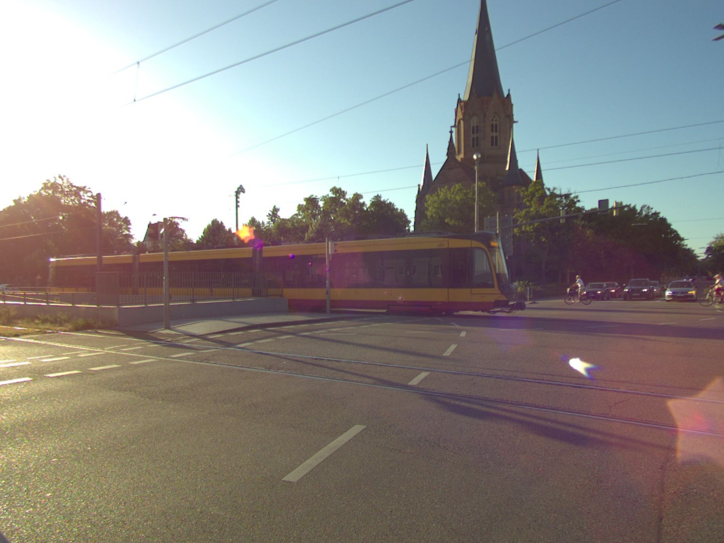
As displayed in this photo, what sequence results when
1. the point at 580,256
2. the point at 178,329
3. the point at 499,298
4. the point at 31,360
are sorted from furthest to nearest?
1. the point at 580,256
2. the point at 499,298
3. the point at 178,329
4. the point at 31,360

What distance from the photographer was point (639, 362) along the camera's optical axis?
8.14 meters

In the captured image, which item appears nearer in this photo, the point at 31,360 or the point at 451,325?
the point at 31,360

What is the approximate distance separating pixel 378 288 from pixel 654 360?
44.9ft

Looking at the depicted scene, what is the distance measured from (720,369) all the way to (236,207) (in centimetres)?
5474

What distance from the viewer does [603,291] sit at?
1545 inches

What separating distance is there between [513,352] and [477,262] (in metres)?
12.2

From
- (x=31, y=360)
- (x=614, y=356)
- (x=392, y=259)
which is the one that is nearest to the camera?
(x=614, y=356)

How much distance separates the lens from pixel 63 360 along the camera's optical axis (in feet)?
31.8

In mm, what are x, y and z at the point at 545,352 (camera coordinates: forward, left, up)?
(9381, -3540, -1515)

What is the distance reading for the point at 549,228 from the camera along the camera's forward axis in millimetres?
52143

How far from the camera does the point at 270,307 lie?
21.9 metres

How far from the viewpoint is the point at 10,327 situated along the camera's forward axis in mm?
17622

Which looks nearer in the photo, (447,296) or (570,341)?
(570,341)

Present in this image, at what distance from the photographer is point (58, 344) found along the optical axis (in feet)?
40.8

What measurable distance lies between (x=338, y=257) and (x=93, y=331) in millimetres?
10552

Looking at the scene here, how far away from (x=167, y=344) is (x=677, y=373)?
10548mm

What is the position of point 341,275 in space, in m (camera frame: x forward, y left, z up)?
(25.30, 1.07, -0.19)

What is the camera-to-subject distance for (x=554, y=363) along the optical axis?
8.10 m

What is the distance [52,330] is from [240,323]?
6.12 m

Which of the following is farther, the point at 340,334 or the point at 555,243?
the point at 555,243

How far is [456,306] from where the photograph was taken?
1929cm

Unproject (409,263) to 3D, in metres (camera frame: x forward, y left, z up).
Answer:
(23.09, -2.28, 0.34)
